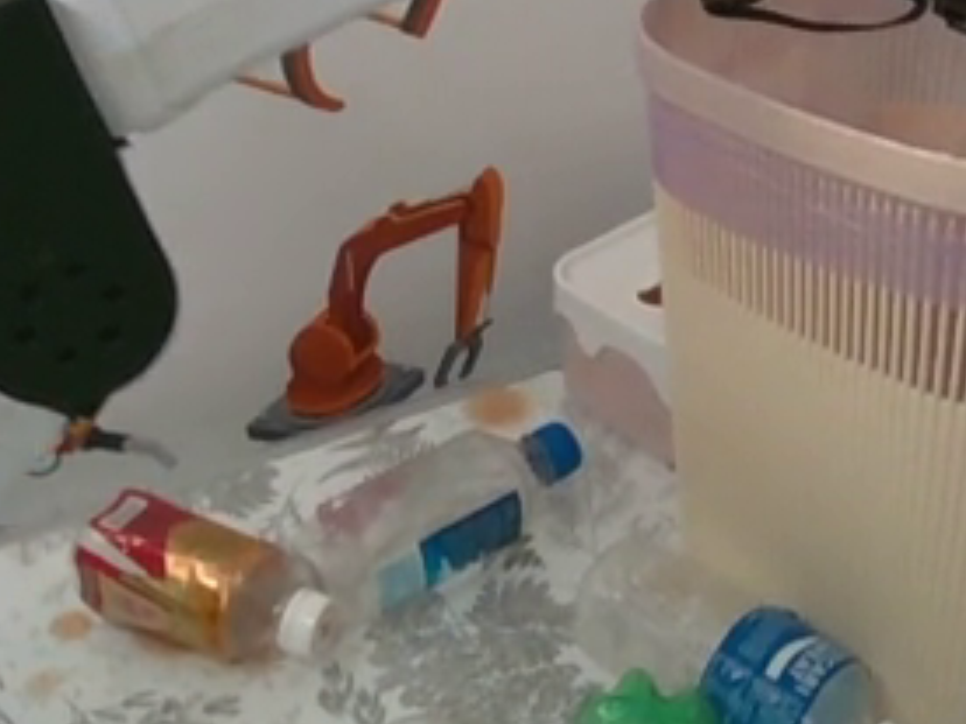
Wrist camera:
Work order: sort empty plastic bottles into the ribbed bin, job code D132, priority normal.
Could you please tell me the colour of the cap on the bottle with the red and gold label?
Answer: White
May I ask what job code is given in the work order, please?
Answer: D132
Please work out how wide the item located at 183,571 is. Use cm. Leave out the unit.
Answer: 6.3
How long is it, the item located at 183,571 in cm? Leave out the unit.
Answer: 10.5
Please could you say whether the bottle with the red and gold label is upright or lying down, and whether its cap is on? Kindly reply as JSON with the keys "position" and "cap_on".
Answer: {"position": "lying down", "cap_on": true}
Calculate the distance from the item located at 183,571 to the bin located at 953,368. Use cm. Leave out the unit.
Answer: 37.0
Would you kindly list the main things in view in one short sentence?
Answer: There are several plastic bottles, a ribbed bin, a white-lidded box, a green object and a patterned table covering, with pictures of robot arms behind them.
